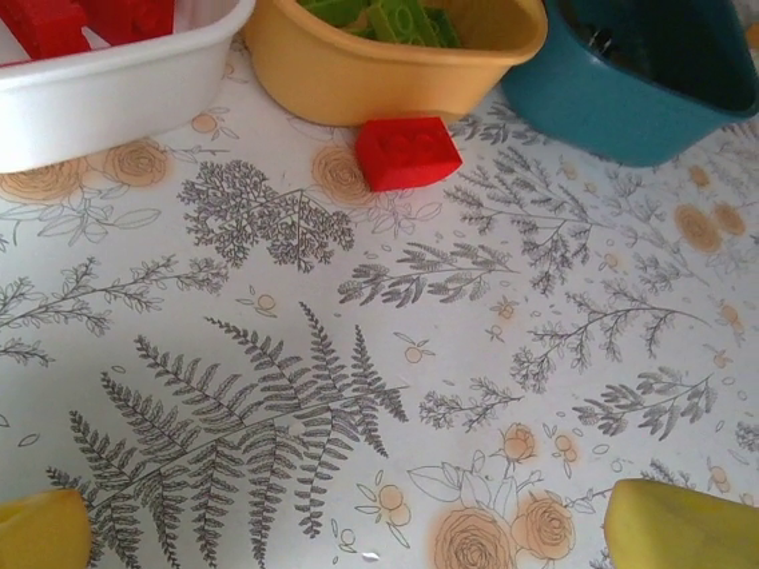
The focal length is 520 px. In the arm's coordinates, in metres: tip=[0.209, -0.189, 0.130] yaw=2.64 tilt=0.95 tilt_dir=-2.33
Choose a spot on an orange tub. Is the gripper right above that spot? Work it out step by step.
Orange tub: at (372, 80)
Spot straight below the gripper: (240, 546)
Offset right in the image ≈ 0.040 m
Offset up in the image ≈ 0.204 m
Image right, in the arm's axes = (cos(yaw), sin(yaw)) = (cos(2.64), sin(2.64)) = (-0.877, 0.481)
Image up, in the arm's axes = (-sin(yaw), cos(yaw)) = (-0.481, -0.877)
Move = offset right · image right + offset up · image up = 0.040 · (-0.877, 0.481) + 0.204 · (-0.481, -0.877) = (-0.133, -0.160) m
Goal = tip + move = (0.209, -0.189) + (-0.133, -0.160) = (0.076, -0.349) m
Distance to move = √((-0.133)² + (-0.160)²) = 0.208 m
Lined up (within 0.02 m)? 0.208 ≥ 0.02, so no
